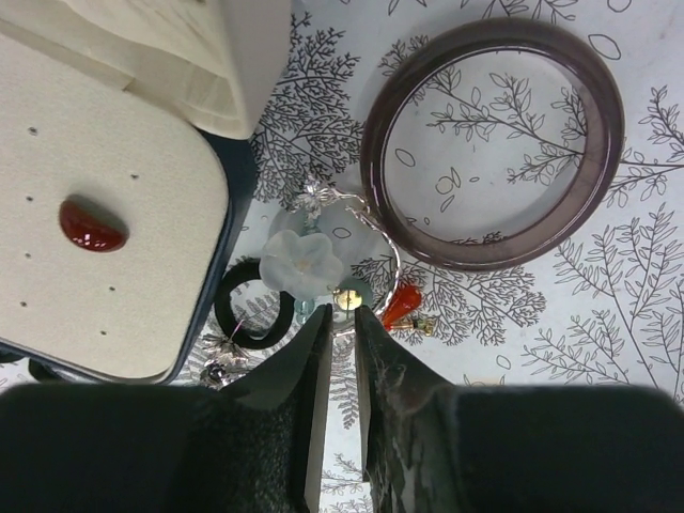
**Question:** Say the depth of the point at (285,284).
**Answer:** ~0.150 metres

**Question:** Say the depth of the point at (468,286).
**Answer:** ~0.160 metres

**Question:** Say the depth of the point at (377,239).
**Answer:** ~0.152 metres

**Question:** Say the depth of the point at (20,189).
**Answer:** ~0.112 metres

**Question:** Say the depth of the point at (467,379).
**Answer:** ~0.184 metres

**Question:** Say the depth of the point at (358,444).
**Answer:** ~0.211 metres

